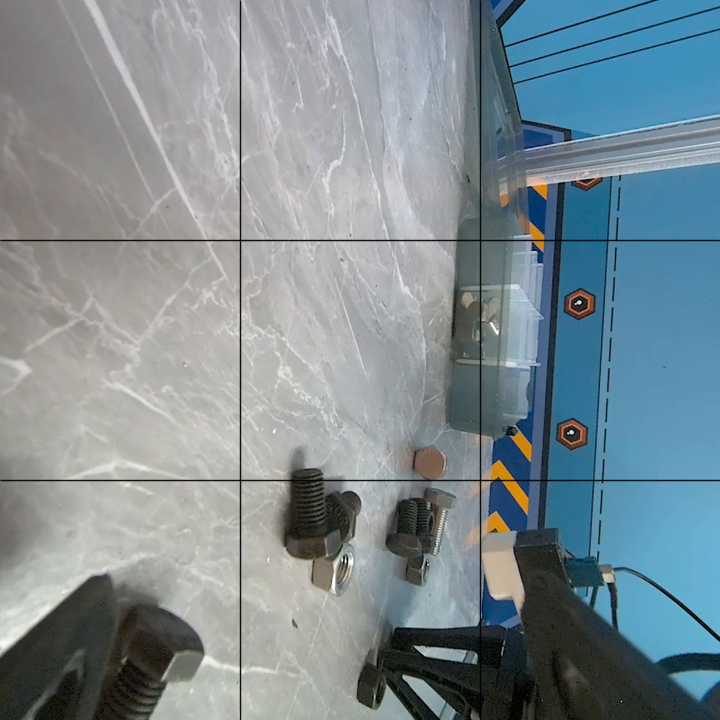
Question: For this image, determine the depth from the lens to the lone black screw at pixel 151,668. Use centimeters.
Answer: about 11 centimetres

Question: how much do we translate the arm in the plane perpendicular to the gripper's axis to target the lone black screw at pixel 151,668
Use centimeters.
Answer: 4 centimetres left, 3 centimetres down

